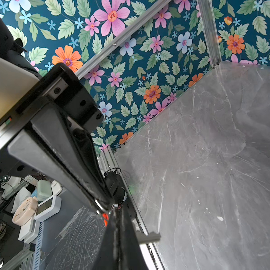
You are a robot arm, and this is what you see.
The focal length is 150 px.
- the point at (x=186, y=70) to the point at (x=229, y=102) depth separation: 8 inches
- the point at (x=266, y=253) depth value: 14 inches
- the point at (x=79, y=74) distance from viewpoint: 24 inches
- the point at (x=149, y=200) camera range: 21 inches
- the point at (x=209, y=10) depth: 28 inches
